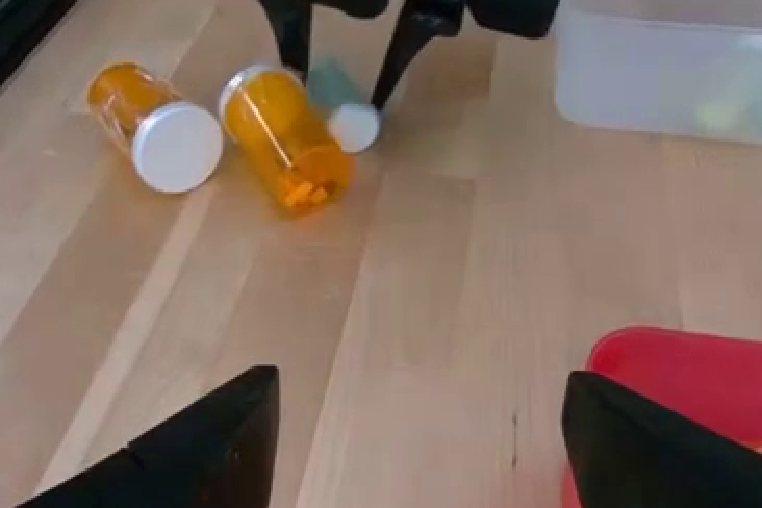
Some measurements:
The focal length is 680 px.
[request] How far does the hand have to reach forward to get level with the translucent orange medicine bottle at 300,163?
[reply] About 22.2 centimetres.
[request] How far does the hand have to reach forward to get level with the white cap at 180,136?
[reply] About 23.1 centimetres.
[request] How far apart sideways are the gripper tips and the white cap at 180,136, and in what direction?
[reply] Left by 9.9 centimetres.
